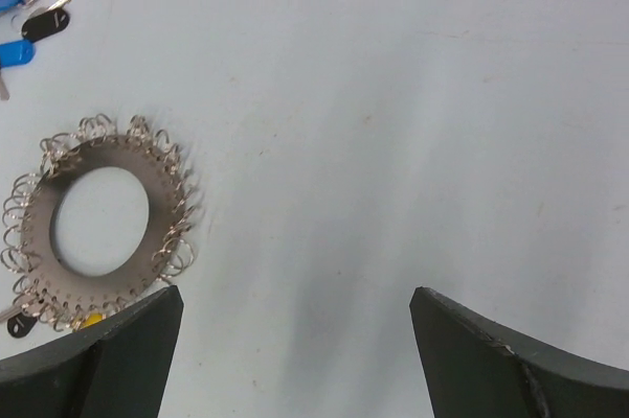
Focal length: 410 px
the black-tagged key @ (53,21) side relative to gripper (left/right): Left.
forward reach from the fingertips to the black-tagged key @ (53,21): 301 mm.
